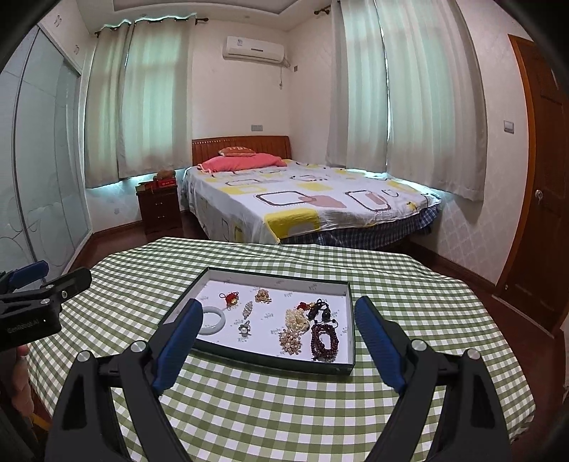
From where the camera is, is the spot at pixel 271,356 the more distant one compared to the spot at pixel 418,198? Answer yes or no.
no
From where the camera is, is the spot at pixel 118,207 the more distant one compared to the spot at pixel 319,214? Answer yes or no.
yes
From where the camera is, is the spot at pixel 330,345 the more distant one compared to the spot at pixel 186,193? Answer yes or no.
no
Give the depth of the spot at pixel 435,326 relative to the camera. I need it in centimeters. A rough figure will do.
34 cm
